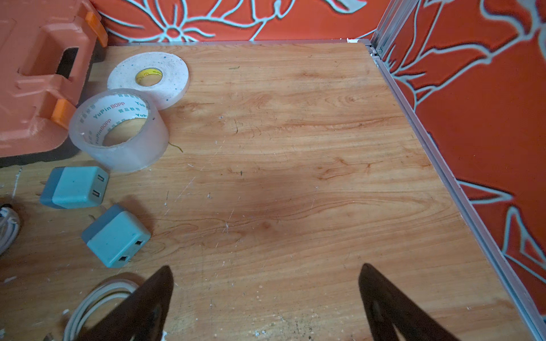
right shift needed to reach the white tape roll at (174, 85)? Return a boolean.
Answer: False
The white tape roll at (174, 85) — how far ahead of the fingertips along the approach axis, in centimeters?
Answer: About 26.8 cm
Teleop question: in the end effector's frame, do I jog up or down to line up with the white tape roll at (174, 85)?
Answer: Up
